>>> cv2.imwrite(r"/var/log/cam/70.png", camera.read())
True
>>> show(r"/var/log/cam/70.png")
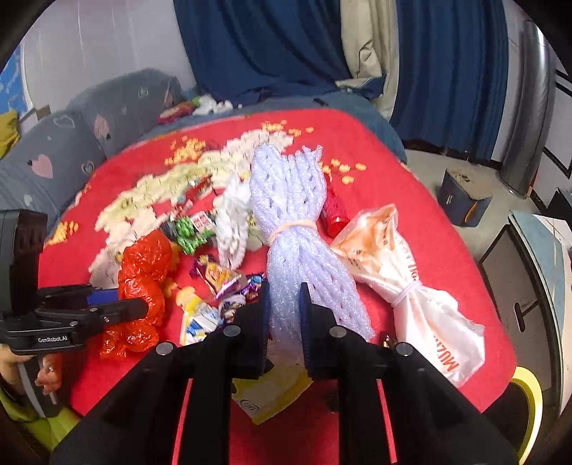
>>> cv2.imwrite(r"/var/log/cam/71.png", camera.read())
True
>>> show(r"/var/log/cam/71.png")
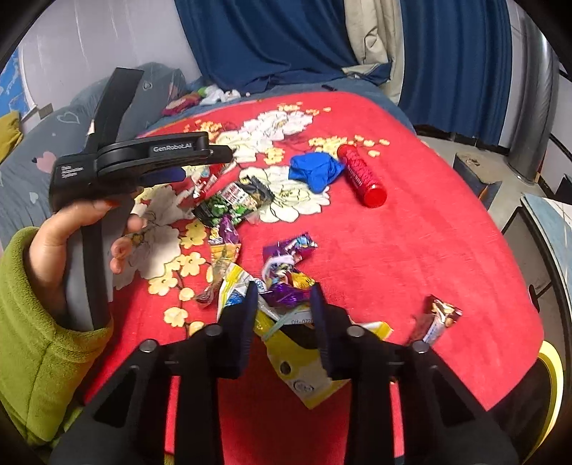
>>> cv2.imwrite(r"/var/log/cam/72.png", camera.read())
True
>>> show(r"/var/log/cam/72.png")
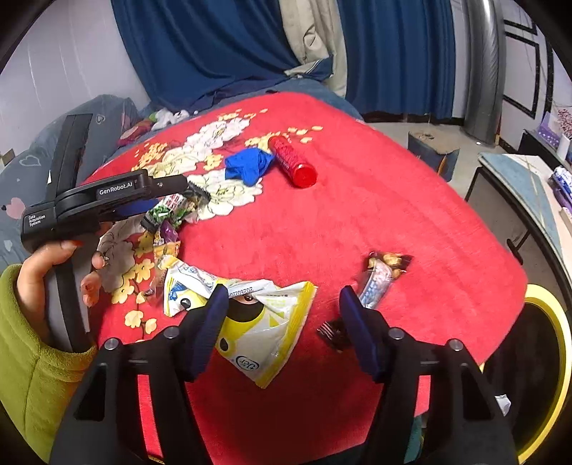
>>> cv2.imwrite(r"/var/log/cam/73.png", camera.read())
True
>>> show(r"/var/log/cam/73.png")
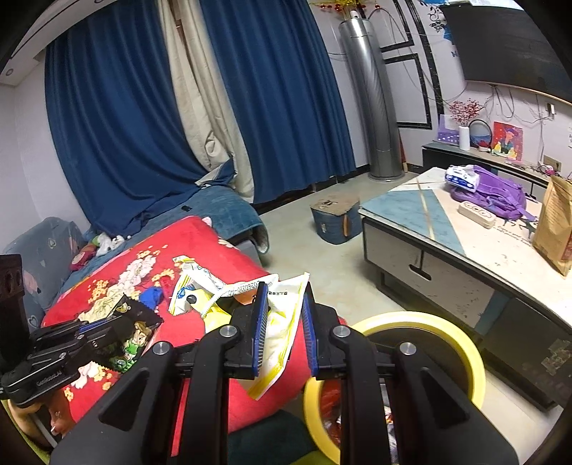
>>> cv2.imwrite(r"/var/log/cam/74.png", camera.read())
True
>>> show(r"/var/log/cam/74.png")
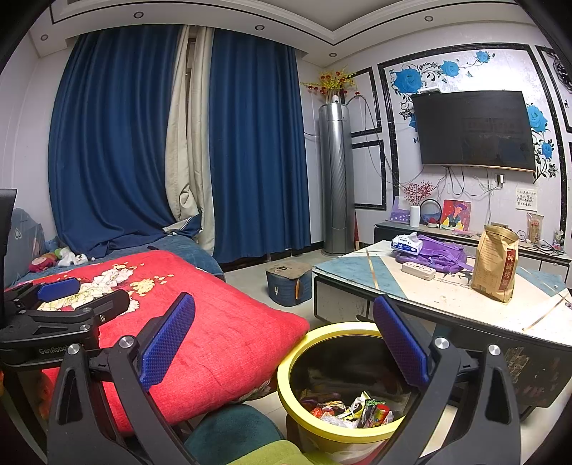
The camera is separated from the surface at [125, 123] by 133.8 cm.
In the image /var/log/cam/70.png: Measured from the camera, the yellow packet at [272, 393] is 11.9 cm away.
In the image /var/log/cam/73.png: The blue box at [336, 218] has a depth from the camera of 130.0 cm.
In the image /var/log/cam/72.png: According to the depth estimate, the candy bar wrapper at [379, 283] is 13.0 cm from the camera.
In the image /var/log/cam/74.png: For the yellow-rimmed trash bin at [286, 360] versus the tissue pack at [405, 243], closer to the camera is the yellow-rimmed trash bin.
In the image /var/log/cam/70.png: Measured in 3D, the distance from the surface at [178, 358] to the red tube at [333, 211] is 20.1 cm.
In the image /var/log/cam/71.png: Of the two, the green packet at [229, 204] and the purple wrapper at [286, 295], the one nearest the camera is the purple wrapper.
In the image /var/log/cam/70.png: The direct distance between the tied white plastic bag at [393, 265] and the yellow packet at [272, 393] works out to 13.1 cm.
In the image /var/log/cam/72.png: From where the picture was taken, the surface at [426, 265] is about 14.6 cm away.
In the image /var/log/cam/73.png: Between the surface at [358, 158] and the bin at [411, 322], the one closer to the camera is the bin at [411, 322].
